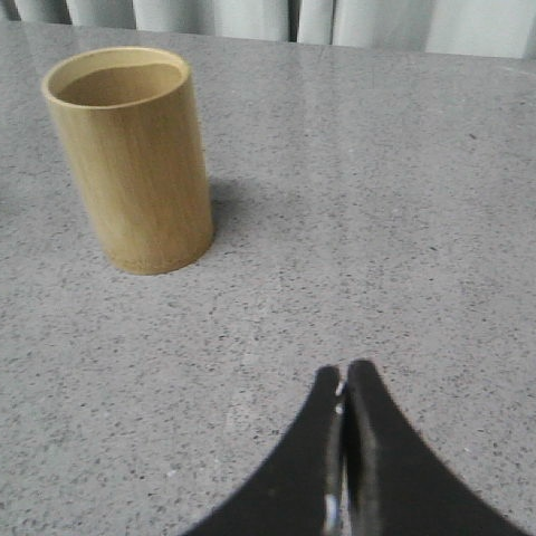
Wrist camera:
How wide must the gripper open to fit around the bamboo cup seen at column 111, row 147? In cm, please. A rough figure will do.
8 centimeters
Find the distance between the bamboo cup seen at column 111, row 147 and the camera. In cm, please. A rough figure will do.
31 centimeters
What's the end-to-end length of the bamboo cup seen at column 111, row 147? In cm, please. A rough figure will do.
14 centimeters
